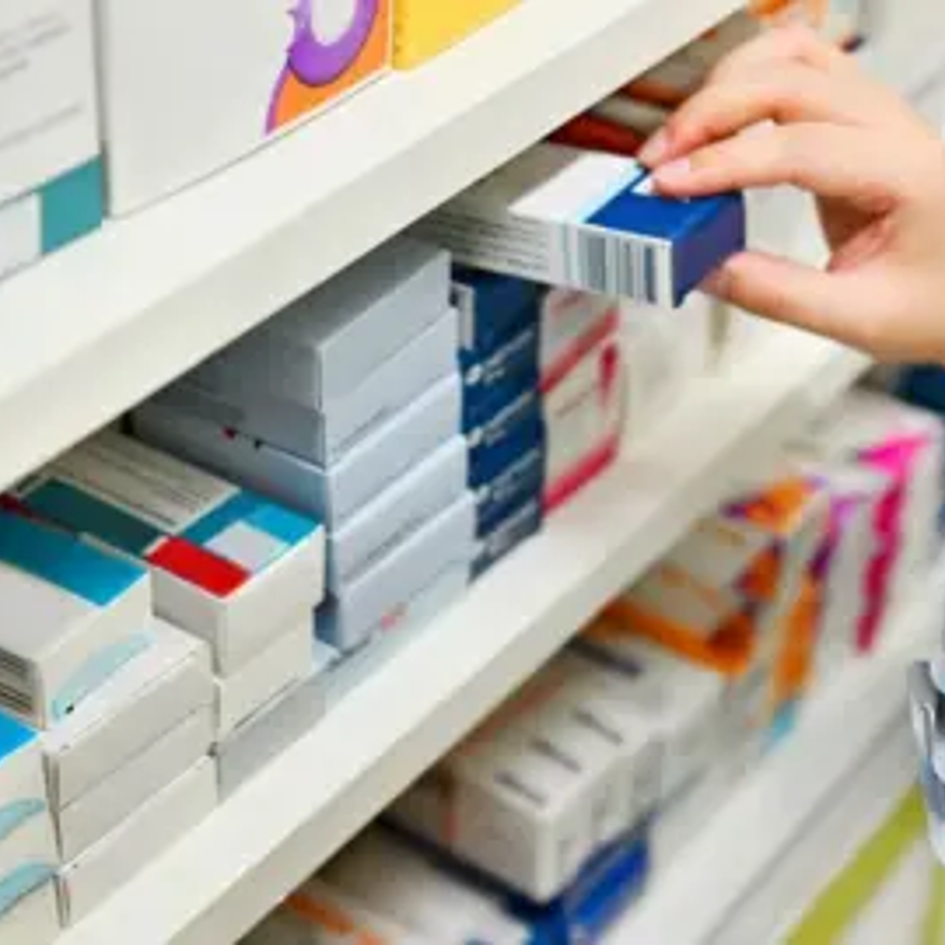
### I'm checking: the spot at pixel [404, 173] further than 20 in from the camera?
Yes

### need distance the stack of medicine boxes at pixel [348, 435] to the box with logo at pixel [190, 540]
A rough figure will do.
2 in

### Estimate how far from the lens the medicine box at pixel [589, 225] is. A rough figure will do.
38 in

